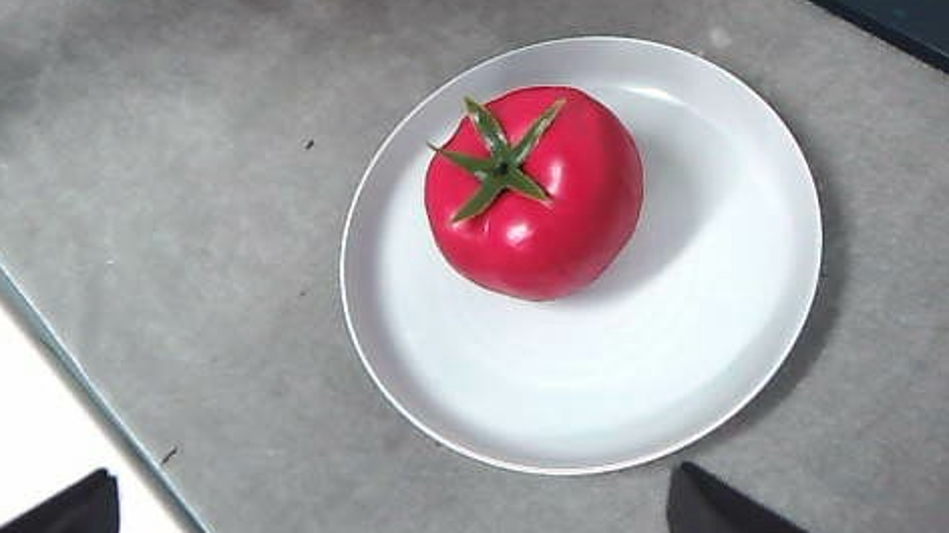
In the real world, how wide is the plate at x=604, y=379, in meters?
0.185 meters
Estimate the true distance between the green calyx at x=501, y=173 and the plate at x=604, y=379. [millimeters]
90 millimeters
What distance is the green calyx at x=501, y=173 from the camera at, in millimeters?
318 millimeters
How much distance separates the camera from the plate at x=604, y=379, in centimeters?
34.5 centimeters
